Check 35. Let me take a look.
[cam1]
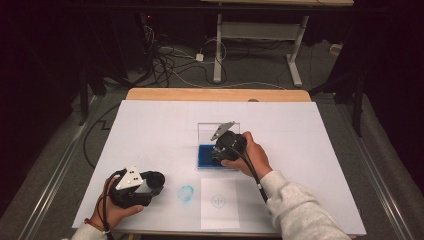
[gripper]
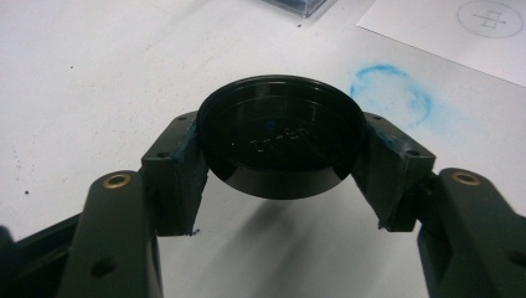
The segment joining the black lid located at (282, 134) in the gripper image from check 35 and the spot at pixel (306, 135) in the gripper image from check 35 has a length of 0.008 meters.
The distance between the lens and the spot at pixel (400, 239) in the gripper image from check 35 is 0.121 meters.
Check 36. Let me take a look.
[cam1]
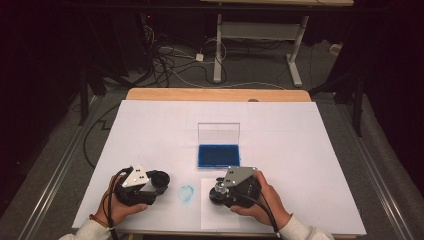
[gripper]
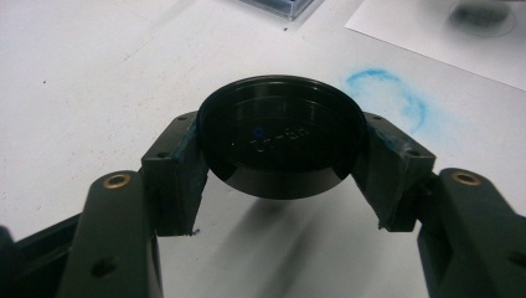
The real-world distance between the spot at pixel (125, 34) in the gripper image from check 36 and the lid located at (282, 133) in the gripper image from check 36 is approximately 0.168 meters.
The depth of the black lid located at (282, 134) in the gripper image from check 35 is 0.096 meters.
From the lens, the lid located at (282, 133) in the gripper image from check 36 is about 0.096 meters away.
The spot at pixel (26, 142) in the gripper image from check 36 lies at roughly 0.158 meters from the camera.
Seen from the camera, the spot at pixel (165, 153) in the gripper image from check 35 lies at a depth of 0.070 meters.
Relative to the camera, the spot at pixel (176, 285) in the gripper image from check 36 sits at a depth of 0.116 meters.
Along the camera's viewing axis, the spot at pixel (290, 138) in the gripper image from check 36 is 0.094 meters out.
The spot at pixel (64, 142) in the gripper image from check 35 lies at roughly 0.161 meters from the camera.
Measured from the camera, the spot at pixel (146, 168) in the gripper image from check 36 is 0.068 meters away.
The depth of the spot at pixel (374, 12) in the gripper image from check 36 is 0.188 meters.
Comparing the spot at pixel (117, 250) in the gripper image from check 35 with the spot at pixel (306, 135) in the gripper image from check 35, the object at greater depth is the spot at pixel (306, 135) in the gripper image from check 35.
